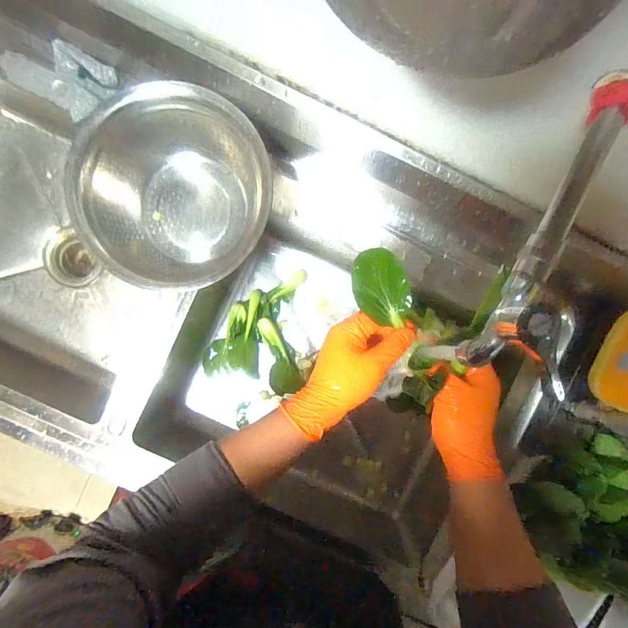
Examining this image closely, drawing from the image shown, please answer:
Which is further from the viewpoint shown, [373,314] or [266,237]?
[266,237]

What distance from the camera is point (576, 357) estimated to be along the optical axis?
577mm

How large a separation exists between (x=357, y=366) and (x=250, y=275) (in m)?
0.44

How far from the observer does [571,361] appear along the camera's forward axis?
0.58m

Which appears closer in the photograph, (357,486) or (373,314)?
(373,314)

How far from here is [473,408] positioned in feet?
1.31

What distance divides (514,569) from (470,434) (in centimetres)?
13.5

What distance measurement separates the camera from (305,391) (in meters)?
0.40

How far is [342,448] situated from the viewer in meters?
0.78

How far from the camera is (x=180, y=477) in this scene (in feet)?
1.13

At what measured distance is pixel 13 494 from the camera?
1465mm

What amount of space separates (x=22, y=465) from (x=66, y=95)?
1.52 m

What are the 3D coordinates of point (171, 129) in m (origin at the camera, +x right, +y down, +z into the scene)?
(-0.192, -0.243, 0.568)

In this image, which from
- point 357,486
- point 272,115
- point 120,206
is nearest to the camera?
point 272,115

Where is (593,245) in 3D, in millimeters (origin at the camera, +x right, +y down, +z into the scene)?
(399, -93, 548)

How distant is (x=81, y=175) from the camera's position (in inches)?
20.95

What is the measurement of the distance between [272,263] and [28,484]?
1.49 metres

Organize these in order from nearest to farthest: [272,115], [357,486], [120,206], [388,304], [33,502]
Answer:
[388,304] → [272,115] → [120,206] → [357,486] → [33,502]

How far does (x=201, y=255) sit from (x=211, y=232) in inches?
1.46

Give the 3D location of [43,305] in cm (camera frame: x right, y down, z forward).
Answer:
(-53.9, -1.0, 80.8)

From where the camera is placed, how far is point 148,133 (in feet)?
1.85

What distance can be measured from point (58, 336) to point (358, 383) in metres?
0.70

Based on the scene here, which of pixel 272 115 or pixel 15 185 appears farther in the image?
pixel 15 185
